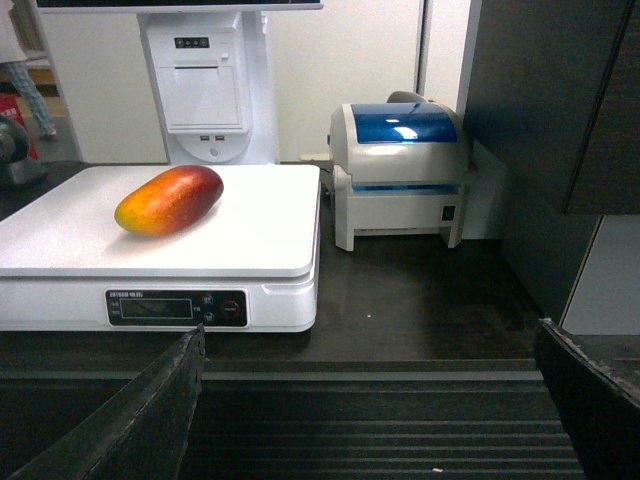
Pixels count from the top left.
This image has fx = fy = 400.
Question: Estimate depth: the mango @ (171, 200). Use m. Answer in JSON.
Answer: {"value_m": 0.392}

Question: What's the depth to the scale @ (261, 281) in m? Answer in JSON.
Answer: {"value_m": 0.372}

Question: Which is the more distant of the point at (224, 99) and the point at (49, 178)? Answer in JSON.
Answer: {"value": "point at (49, 178)"}

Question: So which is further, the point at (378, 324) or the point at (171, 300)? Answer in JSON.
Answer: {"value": "point at (378, 324)"}

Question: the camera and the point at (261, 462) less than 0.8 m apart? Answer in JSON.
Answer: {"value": true}

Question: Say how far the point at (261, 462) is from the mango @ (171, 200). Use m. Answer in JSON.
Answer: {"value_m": 0.297}

